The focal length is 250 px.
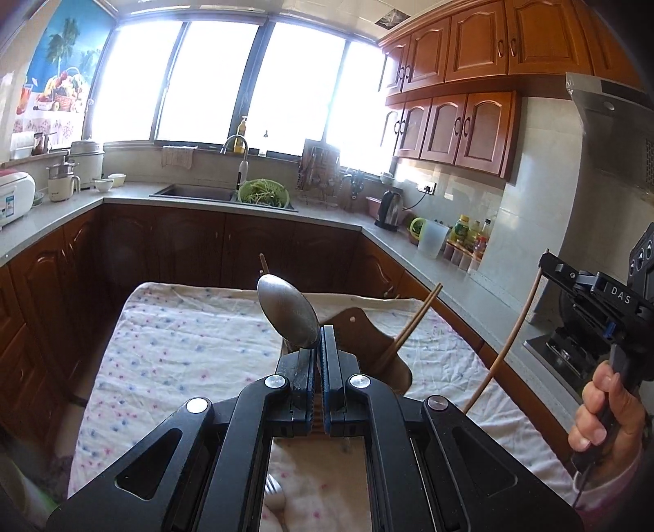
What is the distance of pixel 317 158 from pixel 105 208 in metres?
1.282

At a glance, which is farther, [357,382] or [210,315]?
[210,315]

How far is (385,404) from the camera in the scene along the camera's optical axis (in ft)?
0.219

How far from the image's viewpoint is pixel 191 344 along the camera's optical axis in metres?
0.391

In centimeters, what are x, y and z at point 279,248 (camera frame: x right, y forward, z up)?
(-18.1, 129.2, 10.3)

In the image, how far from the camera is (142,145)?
1.316 metres

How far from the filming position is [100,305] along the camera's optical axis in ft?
3.311

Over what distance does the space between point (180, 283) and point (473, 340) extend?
134.8 centimetres

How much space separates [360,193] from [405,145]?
0.471 meters

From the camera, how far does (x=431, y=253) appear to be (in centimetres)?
110.1

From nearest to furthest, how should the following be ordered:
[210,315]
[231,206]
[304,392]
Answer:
1. [304,392]
2. [210,315]
3. [231,206]

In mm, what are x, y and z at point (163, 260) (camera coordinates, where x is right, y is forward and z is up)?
(-787, 1152, 45)

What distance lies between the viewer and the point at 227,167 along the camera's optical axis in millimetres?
1512

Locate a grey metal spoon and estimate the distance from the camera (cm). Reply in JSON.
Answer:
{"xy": [287, 311], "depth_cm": 10.0}

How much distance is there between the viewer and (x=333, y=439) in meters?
0.290

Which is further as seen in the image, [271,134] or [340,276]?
[271,134]

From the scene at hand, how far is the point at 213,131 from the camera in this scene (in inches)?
61.40

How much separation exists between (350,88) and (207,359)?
208.0 centimetres
